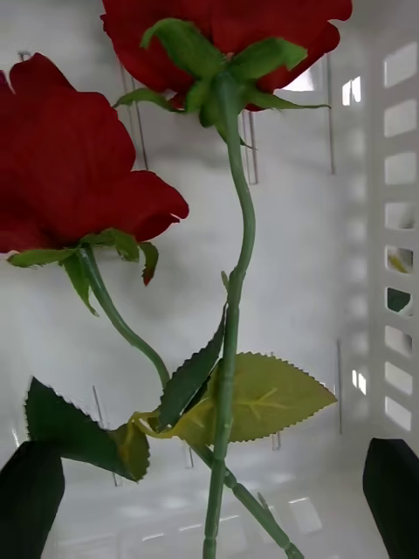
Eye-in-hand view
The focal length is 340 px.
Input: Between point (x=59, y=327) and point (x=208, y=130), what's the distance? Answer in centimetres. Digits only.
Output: 13.7
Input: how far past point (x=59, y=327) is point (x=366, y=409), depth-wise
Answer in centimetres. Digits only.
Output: 4.5
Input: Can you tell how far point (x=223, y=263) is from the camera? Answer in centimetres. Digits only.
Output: 20.2
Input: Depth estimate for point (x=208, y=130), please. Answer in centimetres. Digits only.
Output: 18.5
